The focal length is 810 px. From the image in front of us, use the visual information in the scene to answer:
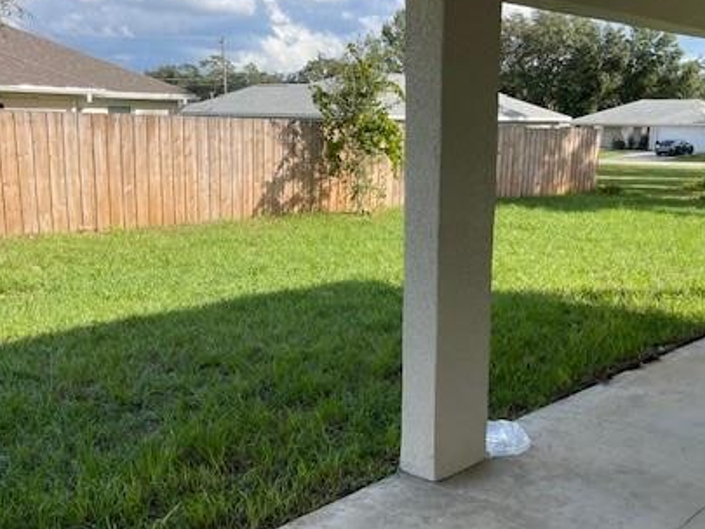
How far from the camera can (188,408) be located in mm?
4486

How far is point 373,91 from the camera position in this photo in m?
12.7

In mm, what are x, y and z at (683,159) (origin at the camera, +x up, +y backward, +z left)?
(5341, -40642, -16763)

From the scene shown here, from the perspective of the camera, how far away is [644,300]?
708cm

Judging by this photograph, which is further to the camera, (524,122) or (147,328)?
(524,122)

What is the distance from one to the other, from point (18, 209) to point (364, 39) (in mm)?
6233

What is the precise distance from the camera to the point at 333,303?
6842mm

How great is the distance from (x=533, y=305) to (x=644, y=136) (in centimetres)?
4709

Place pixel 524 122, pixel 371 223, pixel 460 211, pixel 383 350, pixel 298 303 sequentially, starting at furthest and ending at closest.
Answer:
1. pixel 524 122
2. pixel 371 223
3. pixel 298 303
4. pixel 383 350
5. pixel 460 211

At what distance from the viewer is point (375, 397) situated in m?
4.60

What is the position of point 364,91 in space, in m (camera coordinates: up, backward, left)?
(2.65, -12.66, -0.20)

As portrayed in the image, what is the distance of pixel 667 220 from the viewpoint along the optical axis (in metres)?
13.1

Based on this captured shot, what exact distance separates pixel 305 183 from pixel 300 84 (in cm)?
1489

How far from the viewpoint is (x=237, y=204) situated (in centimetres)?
1205

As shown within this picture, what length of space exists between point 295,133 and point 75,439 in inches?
359

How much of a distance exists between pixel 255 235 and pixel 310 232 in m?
0.81

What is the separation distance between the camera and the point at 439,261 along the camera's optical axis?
11.1ft

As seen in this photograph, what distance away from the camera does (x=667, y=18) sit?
4157 mm

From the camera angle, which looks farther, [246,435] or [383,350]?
[383,350]

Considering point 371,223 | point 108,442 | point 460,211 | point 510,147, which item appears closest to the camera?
point 460,211

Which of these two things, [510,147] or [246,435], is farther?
[510,147]

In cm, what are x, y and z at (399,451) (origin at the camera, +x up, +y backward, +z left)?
(-90, -386, -23)

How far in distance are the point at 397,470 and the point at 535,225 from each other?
29.2ft
